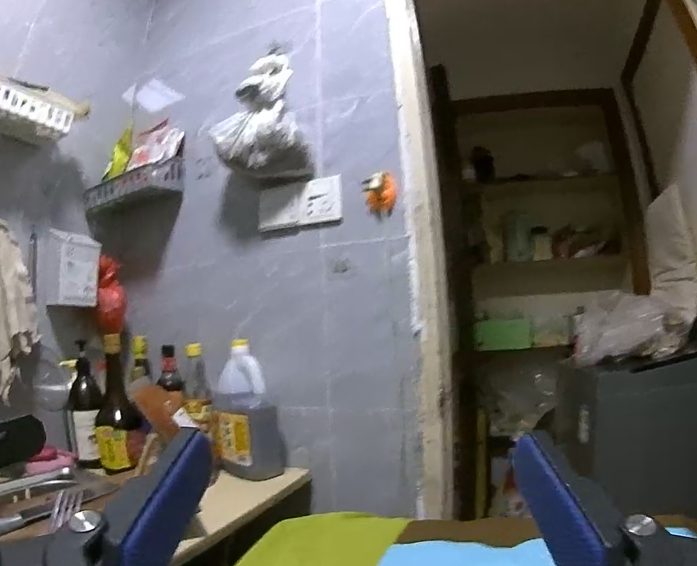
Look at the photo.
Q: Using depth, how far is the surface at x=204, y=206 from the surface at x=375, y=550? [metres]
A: About 0.763 m.
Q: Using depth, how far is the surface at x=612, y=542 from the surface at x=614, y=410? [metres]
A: About 1.056 m.
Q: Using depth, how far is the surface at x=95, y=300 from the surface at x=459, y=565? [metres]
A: About 0.884 m.
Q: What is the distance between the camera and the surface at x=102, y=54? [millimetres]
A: About 946 mm.
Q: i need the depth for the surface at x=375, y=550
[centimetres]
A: About 41.4 cm.
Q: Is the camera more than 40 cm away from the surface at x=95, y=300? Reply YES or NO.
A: YES.
